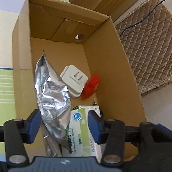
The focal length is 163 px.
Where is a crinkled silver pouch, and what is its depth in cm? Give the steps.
Position in the image: (52, 96)
Edges: (42, 55), (65, 146)
Apparent size = sqrt((65 - 42)^2 + (146 - 55)^2) = 94 px
Physical size: about 16.7 cm
Depth = focal length * physical size / apparent size = 163 * 16.7 / 94 = 29.0 cm
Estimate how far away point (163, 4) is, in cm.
65.4
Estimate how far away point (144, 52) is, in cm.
69.1
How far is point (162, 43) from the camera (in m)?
0.62
